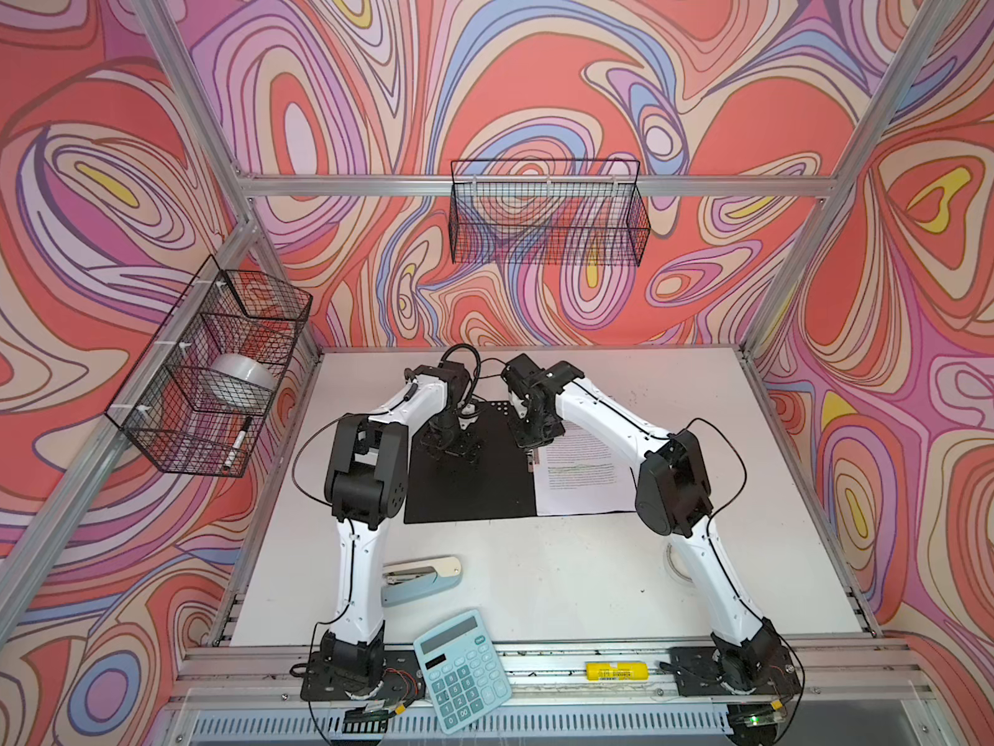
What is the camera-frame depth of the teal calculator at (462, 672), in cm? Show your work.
Opposite edges: (427, 685), (498, 658)
Physical size ≈ 11.7 cm
Size in the image = sqrt((498 - 427)^2 + (685 - 658)^2) = 76 px
Focal length ≈ 460 px
Distance from the camera = focal length * physical size / size in the image = 460 * 11.7 / 76 = 70.8 cm
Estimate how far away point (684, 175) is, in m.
0.94
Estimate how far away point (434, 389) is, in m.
0.74
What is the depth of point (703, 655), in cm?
76.0
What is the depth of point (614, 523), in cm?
92.2
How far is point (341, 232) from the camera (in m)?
1.02
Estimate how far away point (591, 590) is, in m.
0.84
